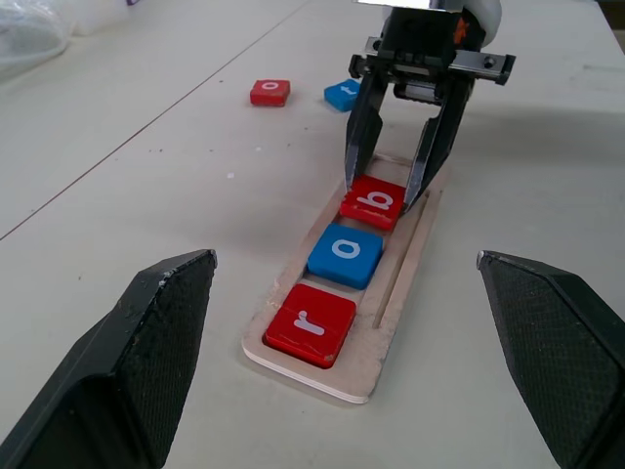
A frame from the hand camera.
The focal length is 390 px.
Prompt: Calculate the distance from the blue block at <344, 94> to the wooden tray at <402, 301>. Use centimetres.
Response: Straight line: 21.1 cm.

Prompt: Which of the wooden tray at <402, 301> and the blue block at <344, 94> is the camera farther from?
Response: The blue block, by depth.

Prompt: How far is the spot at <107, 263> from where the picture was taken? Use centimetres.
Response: Somewhere near 21.1 cm.

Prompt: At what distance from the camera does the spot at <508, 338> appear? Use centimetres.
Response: That's 8.9 cm.

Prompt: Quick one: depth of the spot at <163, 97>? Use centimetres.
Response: It's 35.3 cm away.

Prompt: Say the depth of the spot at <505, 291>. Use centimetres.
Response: Around 9.0 cm.

